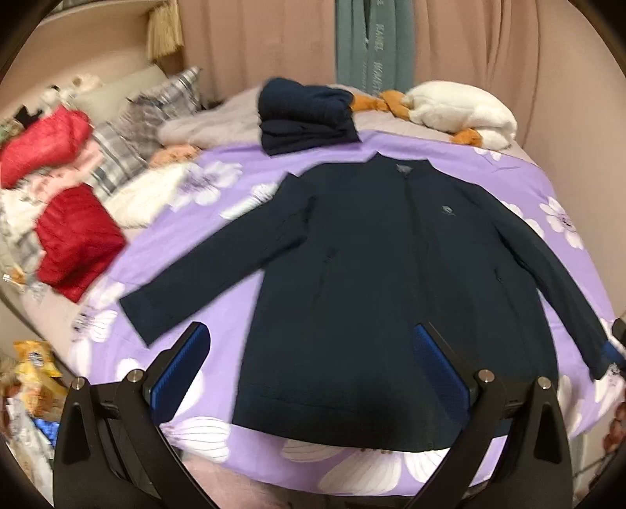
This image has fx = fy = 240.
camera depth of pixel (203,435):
20.7 centimetres
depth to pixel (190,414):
22.4 centimetres
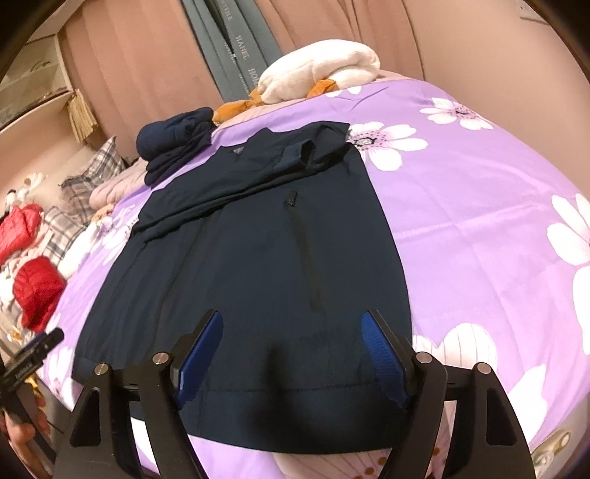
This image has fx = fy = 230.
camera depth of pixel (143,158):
70.8 centimetres
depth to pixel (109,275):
35.1 centimetres
